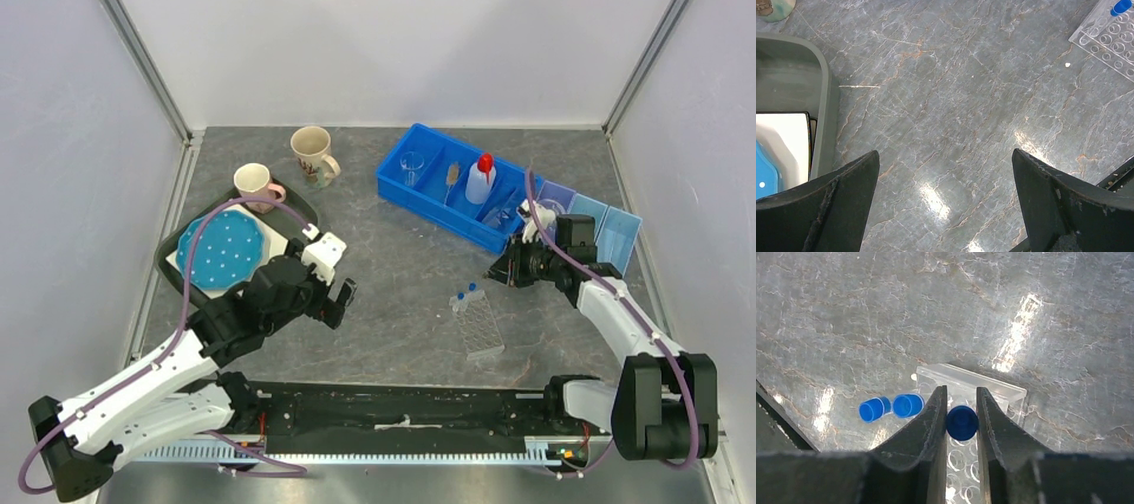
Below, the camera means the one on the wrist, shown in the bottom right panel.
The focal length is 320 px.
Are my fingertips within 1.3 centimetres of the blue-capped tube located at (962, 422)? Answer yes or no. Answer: no
